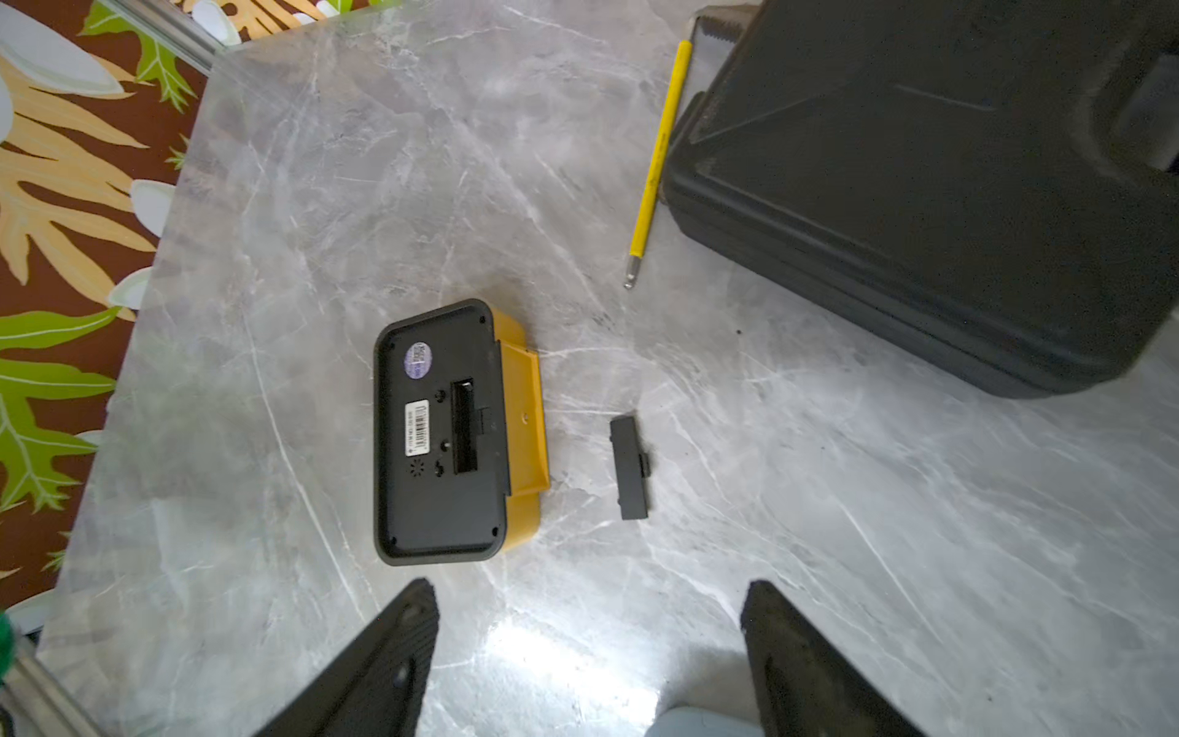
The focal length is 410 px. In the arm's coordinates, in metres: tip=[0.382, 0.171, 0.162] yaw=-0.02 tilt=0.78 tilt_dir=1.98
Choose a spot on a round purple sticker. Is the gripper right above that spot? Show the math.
Round purple sticker: at (419, 357)
Spot straight below the gripper: (692, 526)
Error right in the image ≈ -0.170 m
Error up in the image ≈ 0.097 m
Image right, in the arm's axes = (cos(yaw), sin(yaw)) = (cos(-0.02), sin(-0.02)) = (1.000, -0.020)
Image up, in the arm's axes = (-sin(yaw), cos(yaw)) = (0.020, 1.000)
Move = error right × image right + error up × image up = -0.170 × (1.000, -0.020) + 0.097 × (0.020, 1.000) = (-0.168, 0.100) m
Goal = tip + move = (0.382, 0.171) + (-0.168, 0.100) = (0.214, 0.271) m
Distance to move = √((-0.168)² + 0.100²) = 0.196 m
Lined up (within 0.02 m)? 0.196 ≥ 0.02, so no
